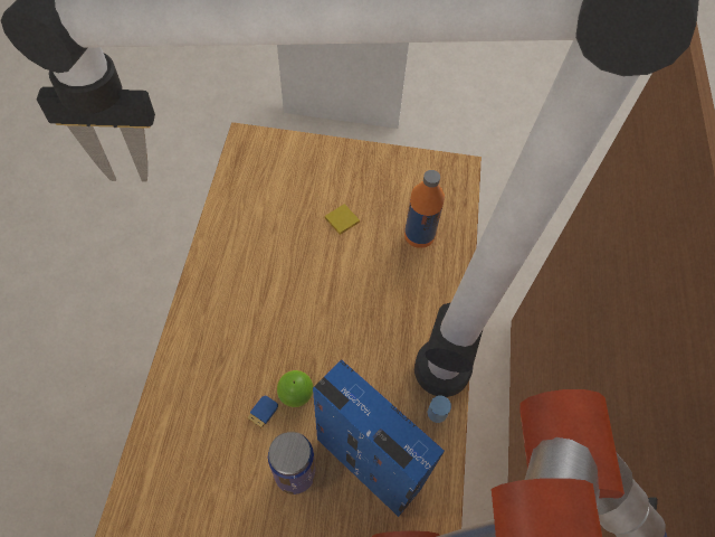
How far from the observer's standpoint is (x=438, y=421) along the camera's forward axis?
1.077m

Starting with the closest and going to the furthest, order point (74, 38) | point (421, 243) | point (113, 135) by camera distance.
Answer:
point (74, 38) → point (421, 243) → point (113, 135)

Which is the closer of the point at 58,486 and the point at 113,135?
the point at 58,486

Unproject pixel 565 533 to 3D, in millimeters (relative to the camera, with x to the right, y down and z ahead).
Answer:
(185, 234, 546)

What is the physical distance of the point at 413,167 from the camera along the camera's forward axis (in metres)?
1.372

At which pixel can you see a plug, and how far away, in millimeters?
(263, 411), 1077 millimeters

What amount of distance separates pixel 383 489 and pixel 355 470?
0.072 m

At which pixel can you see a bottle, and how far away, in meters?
[425,210], 1.155 meters

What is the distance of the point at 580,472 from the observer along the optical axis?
0.626 metres

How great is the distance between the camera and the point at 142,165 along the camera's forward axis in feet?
2.987

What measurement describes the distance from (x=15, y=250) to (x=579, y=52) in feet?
7.033

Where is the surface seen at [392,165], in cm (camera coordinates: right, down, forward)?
(7.8, -22.8, 137.3)

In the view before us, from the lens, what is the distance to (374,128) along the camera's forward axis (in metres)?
2.493

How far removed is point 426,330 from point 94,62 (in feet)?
2.344

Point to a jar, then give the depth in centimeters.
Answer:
(292,462), 90.6 centimeters

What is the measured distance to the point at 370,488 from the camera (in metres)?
1.016

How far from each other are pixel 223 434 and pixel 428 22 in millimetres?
795

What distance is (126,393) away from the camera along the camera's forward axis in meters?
1.921

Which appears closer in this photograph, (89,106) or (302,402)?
(89,106)

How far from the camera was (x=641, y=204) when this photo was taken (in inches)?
43.72

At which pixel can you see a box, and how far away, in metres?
(372, 437), 0.807 metres
